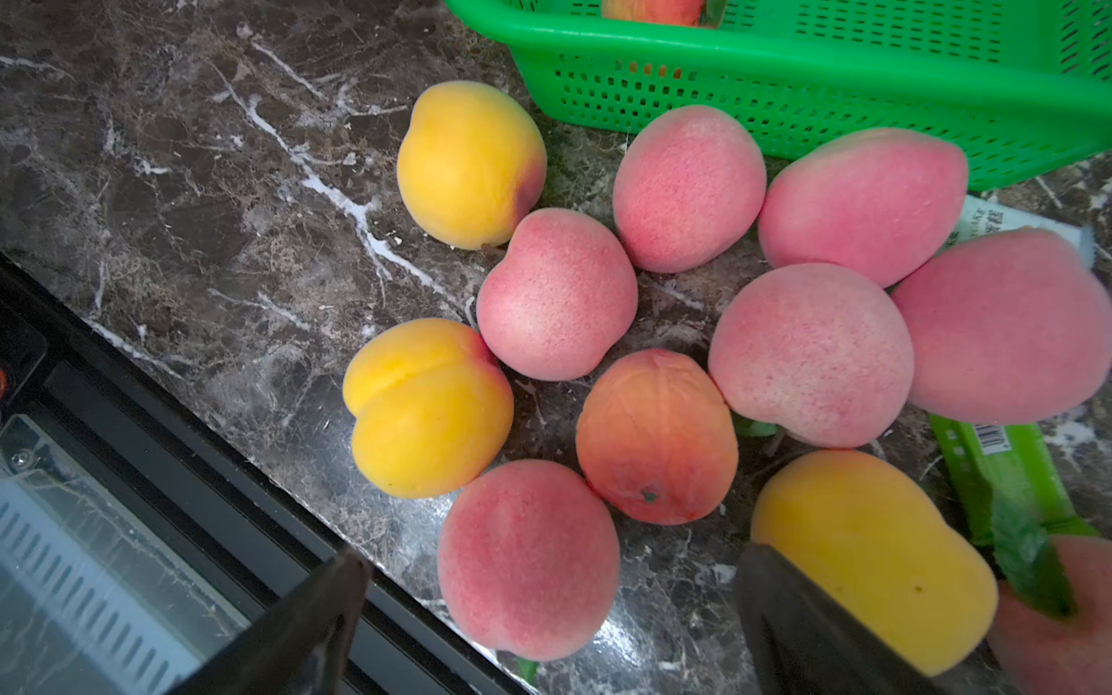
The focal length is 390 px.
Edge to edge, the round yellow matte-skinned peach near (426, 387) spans 70 mm.
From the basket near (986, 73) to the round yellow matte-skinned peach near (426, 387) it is 245 mm.
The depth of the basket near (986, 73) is 145 mm.
